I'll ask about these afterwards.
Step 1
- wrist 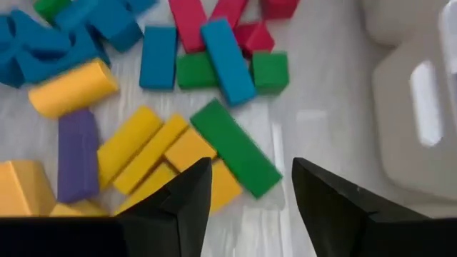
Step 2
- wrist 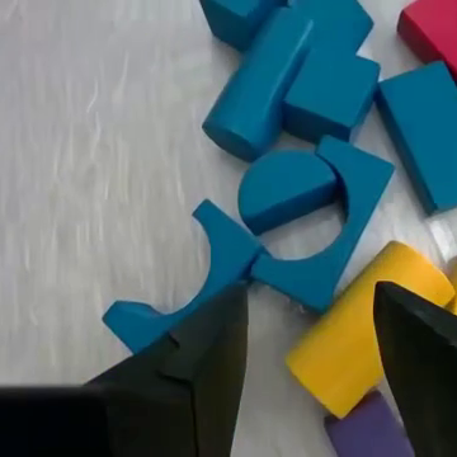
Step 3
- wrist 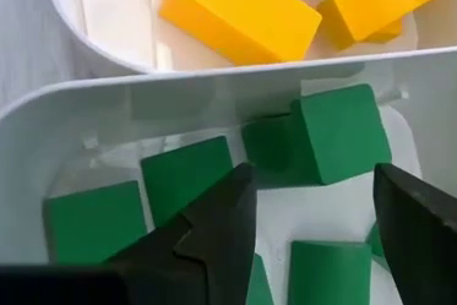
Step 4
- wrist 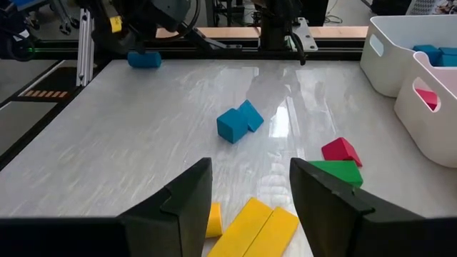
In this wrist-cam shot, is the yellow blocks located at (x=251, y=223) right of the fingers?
yes
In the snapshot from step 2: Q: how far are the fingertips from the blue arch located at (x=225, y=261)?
approx. 4.9 cm
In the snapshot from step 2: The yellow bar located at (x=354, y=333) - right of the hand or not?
yes
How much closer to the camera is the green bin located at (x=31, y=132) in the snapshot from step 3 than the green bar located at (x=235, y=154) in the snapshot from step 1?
9.3 cm
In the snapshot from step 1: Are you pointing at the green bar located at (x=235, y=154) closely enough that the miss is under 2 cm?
no
